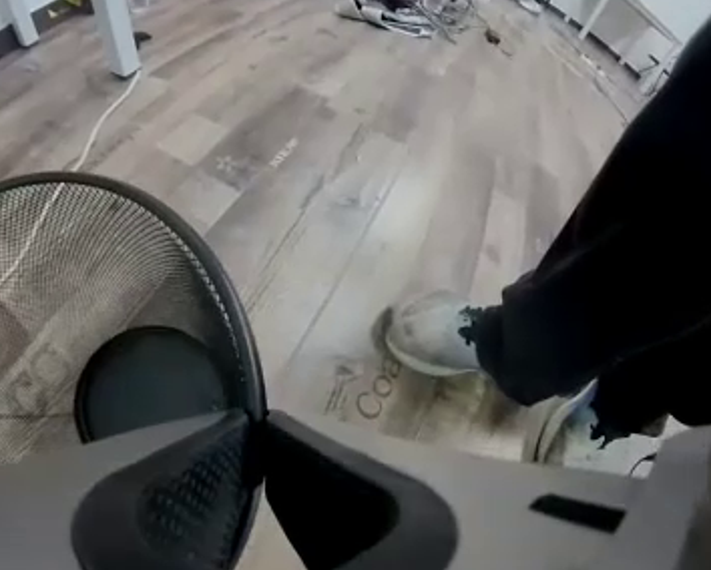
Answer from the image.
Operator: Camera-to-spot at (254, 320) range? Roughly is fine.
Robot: 38 centimeters
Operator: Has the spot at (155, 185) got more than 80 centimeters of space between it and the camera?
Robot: no
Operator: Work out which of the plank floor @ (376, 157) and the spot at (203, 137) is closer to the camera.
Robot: the spot at (203, 137)
